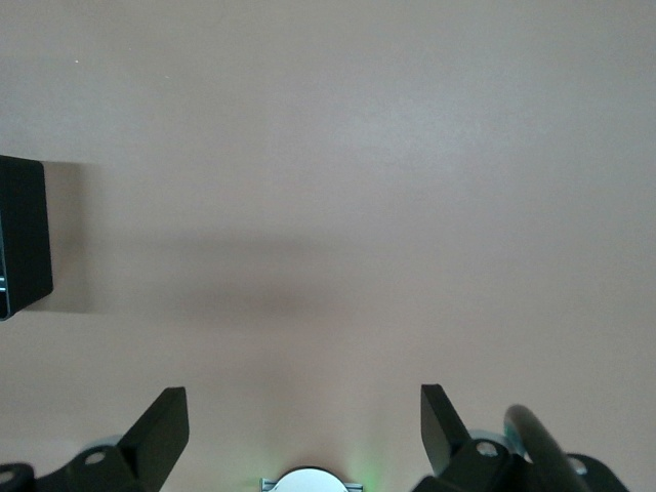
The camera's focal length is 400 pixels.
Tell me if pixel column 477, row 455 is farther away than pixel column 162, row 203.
no
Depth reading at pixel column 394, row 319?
0.668 meters
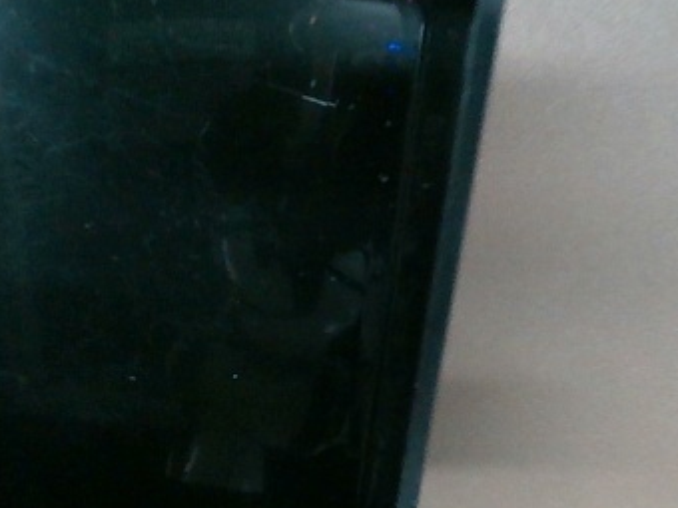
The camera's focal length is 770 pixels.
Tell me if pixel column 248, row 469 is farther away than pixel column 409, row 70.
yes
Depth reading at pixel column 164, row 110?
0.202 meters
